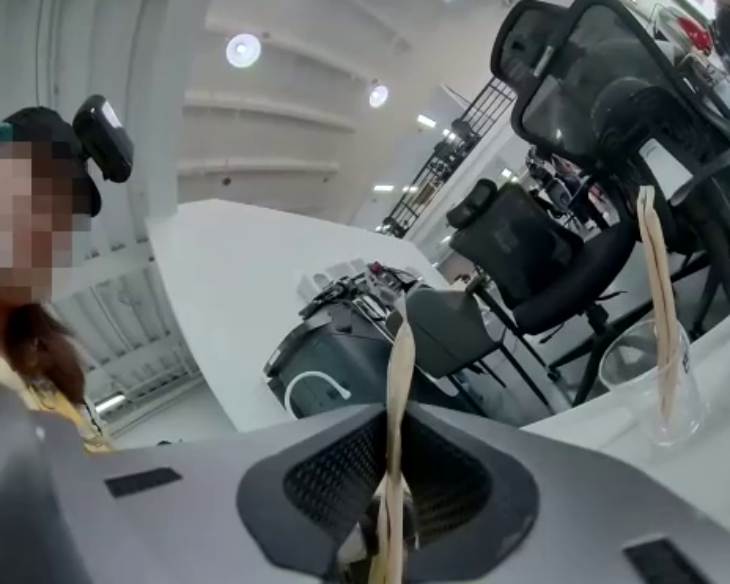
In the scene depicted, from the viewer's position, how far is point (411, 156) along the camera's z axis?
18.527 feet

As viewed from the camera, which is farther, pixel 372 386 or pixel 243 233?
pixel 243 233

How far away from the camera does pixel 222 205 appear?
2791mm

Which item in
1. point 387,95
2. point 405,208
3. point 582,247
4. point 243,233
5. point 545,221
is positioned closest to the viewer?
point 582,247

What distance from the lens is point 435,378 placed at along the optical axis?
3.556 ft

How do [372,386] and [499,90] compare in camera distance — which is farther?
[499,90]

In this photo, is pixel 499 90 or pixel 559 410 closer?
pixel 559 410

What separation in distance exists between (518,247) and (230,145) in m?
5.627

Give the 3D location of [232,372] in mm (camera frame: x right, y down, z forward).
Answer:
(-734, 436, 1211)

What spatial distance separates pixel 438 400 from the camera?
3.449 feet

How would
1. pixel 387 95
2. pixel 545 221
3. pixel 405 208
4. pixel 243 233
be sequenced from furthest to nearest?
pixel 405 208 → pixel 387 95 → pixel 243 233 → pixel 545 221

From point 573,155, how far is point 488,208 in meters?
0.649

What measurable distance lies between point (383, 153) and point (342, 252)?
386.1 centimetres

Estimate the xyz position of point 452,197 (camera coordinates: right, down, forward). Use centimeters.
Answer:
(193.3, -214.3, 488.5)

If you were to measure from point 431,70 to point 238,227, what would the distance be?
5.376 m

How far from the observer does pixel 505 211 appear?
1.066 metres

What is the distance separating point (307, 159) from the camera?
5580mm

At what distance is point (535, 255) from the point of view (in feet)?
3.129

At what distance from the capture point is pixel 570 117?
43.4 centimetres

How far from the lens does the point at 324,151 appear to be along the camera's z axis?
18.435 ft

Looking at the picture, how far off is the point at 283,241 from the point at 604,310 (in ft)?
10.086

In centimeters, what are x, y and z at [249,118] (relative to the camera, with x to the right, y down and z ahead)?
(-245.3, -347.3, 403.3)

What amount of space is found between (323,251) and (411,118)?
172.95 inches
